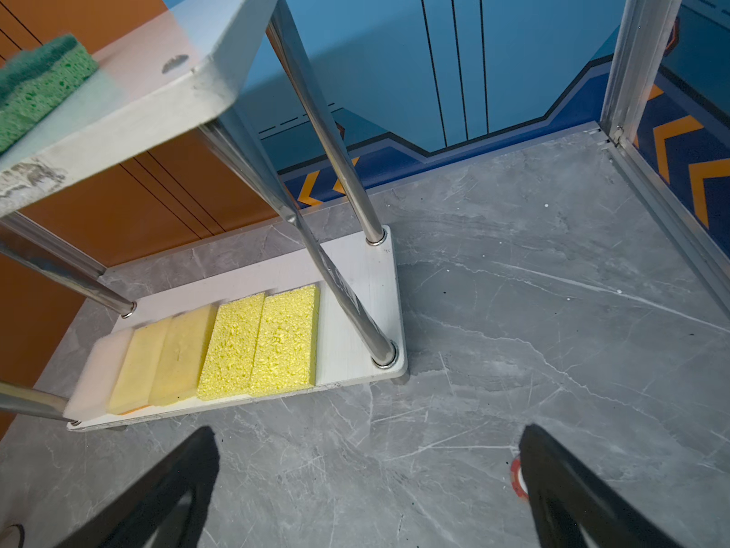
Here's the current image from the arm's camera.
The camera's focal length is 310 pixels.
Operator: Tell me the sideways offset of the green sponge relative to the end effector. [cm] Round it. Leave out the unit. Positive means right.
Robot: -17
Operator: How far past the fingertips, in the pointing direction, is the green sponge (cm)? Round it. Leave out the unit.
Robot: 11
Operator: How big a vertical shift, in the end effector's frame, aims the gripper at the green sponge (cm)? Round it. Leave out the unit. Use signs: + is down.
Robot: -9
